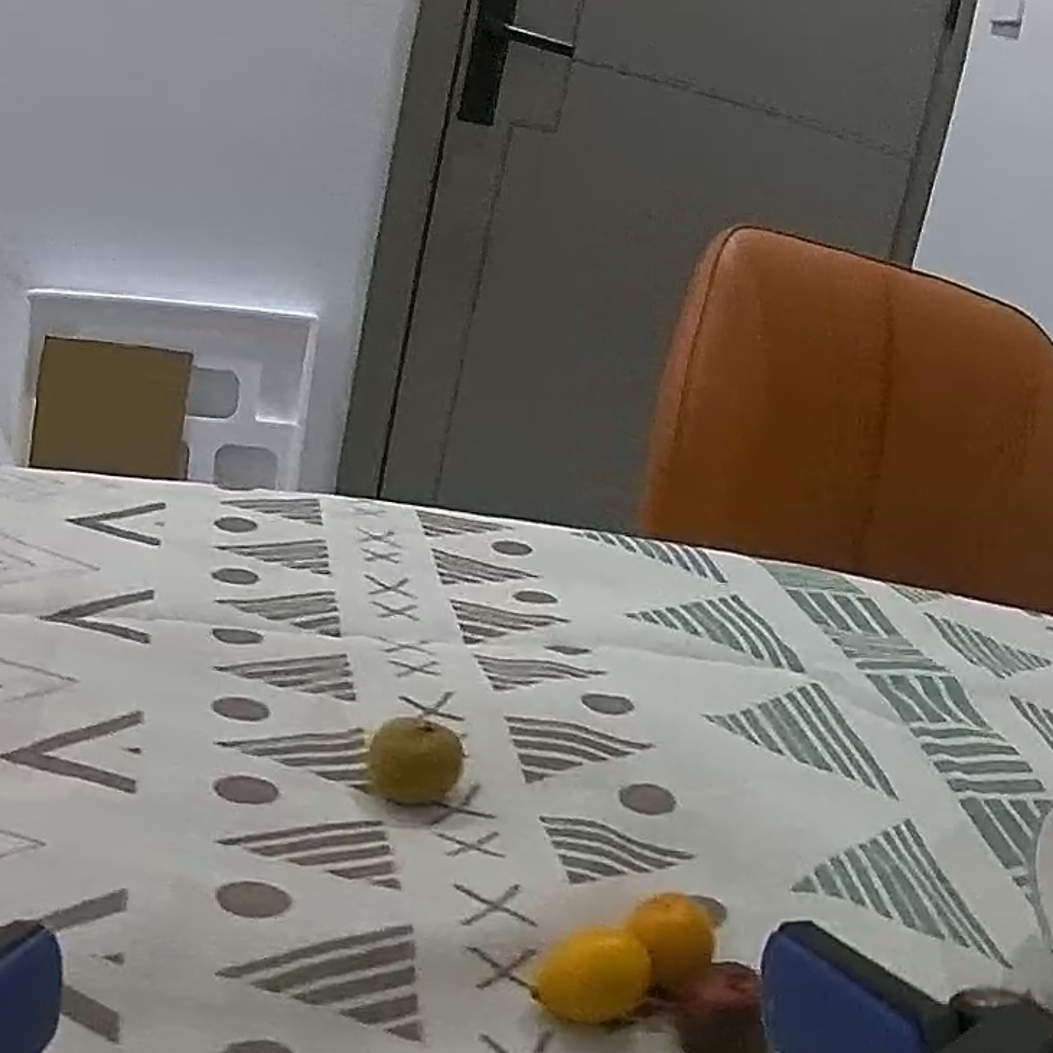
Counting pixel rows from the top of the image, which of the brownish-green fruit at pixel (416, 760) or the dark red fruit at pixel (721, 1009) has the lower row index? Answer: the brownish-green fruit
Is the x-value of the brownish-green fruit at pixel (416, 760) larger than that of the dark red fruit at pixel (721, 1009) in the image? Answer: no
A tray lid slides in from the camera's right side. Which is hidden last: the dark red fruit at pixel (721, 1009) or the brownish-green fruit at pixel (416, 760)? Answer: the brownish-green fruit
